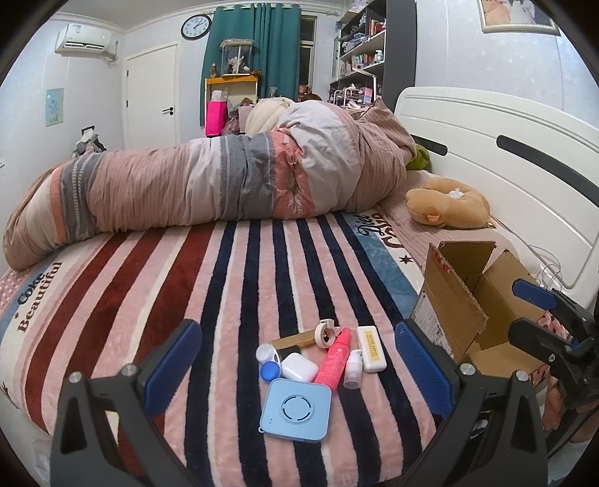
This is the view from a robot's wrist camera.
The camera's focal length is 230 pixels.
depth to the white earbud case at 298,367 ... 294 millimetres
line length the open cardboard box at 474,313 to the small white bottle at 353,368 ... 181 millimetres
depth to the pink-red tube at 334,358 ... 300 millimetres
